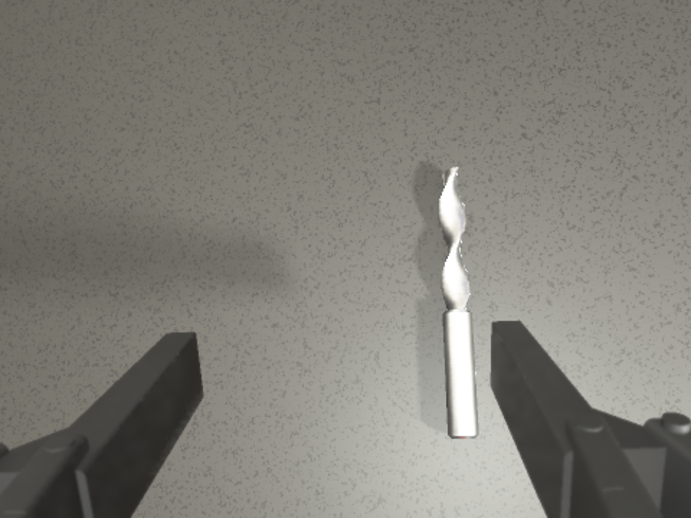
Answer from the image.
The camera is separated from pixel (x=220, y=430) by 23.4 centimeters.
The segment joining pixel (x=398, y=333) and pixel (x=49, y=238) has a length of 17.1 centimeters.
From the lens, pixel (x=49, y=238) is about 27.5 centimeters away.
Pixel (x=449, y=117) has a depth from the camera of 24.3 centimeters.
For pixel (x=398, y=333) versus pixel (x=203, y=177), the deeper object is pixel (x=203, y=177).
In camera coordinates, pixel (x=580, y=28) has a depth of 23.9 centimeters.
